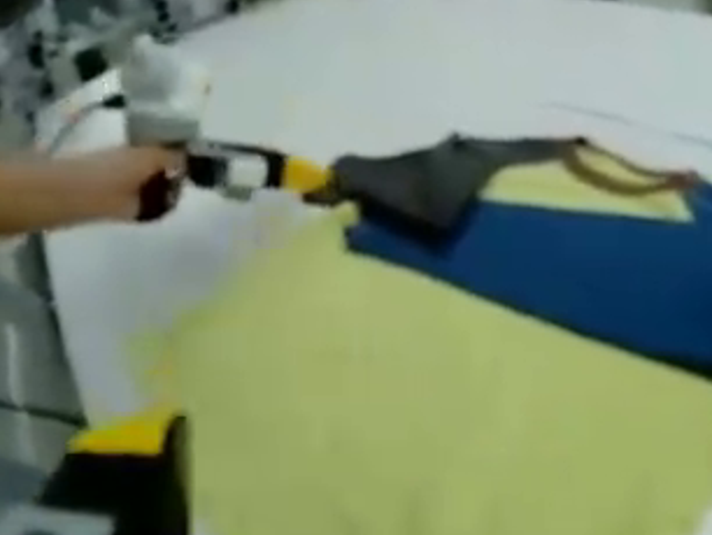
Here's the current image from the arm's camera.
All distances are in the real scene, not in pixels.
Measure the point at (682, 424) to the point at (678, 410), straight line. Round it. The distance from the point at (682, 424) to the point at (678, 410) is 1cm.
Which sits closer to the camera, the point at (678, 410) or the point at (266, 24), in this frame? Weighing the point at (678, 410) against the point at (266, 24) for camera distance, the nearer is the point at (678, 410).
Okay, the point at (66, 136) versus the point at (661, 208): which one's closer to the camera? In this photo, of the point at (66, 136) and the point at (661, 208), the one closer to the camera is the point at (661, 208).
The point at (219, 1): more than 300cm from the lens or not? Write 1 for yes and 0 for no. 1
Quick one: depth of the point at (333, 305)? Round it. From the viewpoint of this photo, the point at (333, 305) is 35cm away.
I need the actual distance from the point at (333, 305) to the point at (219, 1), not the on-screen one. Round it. The real-world distance between the point at (333, 305) and the point at (219, 1) is approximately 624cm.
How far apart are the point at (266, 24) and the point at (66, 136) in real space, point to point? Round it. The distance from the point at (266, 24) to the point at (66, 136) is 76cm.
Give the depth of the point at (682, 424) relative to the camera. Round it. Seen from the camera, the point at (682, 424) lies at a depth of 21cm.
